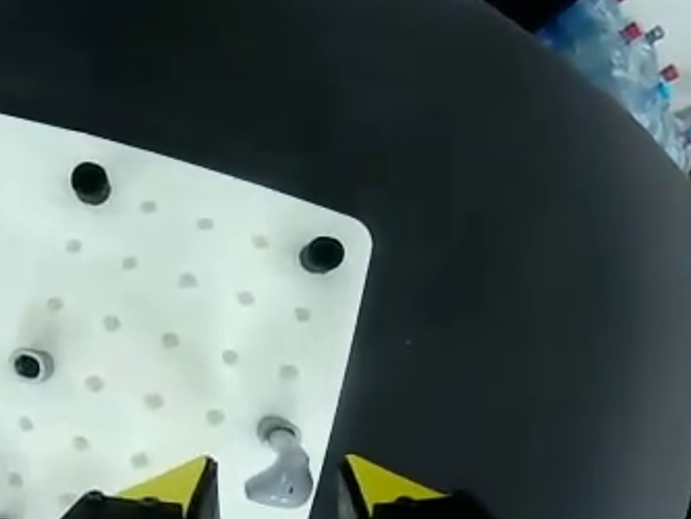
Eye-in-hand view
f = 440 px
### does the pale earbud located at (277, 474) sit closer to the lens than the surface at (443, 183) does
yes

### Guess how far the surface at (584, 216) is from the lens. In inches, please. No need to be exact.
around 9 in

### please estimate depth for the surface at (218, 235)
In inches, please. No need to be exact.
around 6 in

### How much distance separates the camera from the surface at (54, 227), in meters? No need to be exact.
around 0.12 m

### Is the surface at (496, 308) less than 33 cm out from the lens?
yes

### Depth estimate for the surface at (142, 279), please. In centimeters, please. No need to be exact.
around 13 cm

